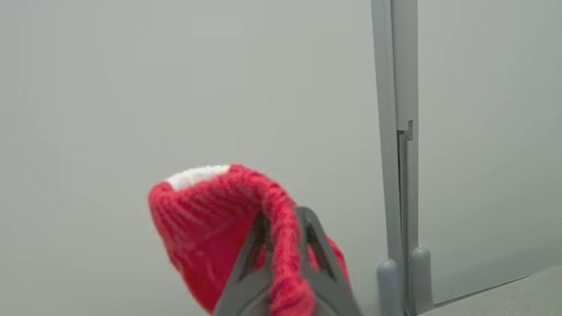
What's the extra depth of the point at <488, 192> beyond the point at <470, 312>? Tell me briefly.
Estimated 27.4 centimeters.
Give me the depth of the point at <352, 188>. Tell me briefly.
That's 63.5 centimeters.
What's the depth to the point at <401, 301>? Tell me briefly.
Looks like 75.2 centimeters.
I need to know: is the point at <11, 7> over 30 centimeters from the camera? True or false?
True
